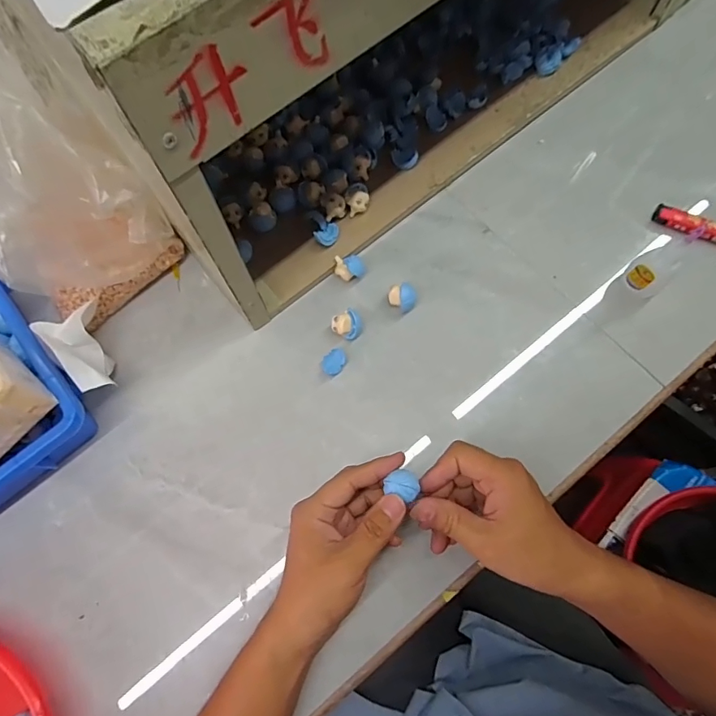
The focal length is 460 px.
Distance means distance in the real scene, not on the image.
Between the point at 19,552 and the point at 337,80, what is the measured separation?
0.57 meters

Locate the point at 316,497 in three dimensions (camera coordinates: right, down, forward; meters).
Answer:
(-0.032, 0.107, 0.341)

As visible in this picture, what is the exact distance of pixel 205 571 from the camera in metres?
0.39

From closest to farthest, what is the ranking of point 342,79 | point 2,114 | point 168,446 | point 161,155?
point 161,155 < point 2,114 < point 168,446 < point 342,79

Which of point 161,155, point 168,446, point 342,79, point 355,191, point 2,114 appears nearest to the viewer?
point 161,155

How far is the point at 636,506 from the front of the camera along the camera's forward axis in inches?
25.93

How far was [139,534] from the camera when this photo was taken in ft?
1.31

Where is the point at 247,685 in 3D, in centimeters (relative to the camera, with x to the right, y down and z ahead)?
(-7.8, 22.9, 30.2)

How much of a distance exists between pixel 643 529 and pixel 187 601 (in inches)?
23.26

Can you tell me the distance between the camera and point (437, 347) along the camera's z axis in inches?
17.62

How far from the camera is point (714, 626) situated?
0.32m

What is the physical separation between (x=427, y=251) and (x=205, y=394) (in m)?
0.27

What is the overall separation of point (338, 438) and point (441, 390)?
10.6 centimetres

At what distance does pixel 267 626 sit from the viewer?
313mm

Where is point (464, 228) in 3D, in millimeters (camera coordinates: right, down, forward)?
(109, -131, 489)

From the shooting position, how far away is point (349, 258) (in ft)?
1.50

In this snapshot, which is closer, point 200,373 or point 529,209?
point 200,373

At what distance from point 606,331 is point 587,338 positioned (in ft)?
0.07

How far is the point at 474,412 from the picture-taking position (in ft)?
1.39

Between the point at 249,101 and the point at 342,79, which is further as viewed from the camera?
the point at 342,79

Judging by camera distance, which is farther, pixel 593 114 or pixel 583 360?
pixel 593 114

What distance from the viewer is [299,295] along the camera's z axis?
46.2cm

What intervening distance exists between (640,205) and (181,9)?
46.1cm
